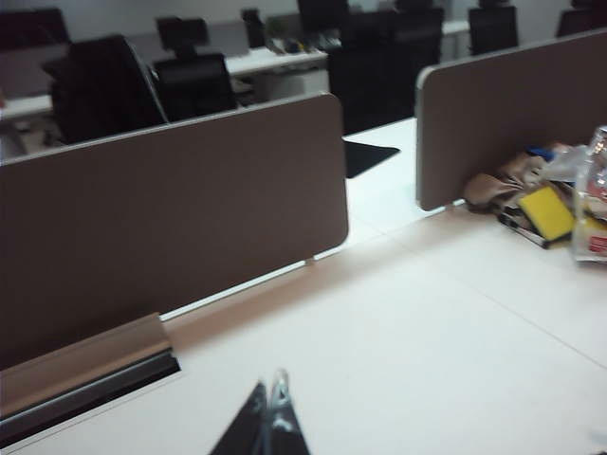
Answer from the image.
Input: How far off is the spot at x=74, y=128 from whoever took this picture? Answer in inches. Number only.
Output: 63.1
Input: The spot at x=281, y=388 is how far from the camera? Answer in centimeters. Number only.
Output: 63.5
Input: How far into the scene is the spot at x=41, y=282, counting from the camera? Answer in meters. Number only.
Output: 0.653
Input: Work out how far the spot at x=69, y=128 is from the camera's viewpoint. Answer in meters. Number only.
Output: 1.599
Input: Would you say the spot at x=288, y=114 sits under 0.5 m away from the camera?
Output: No
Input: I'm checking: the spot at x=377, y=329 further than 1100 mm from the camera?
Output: No
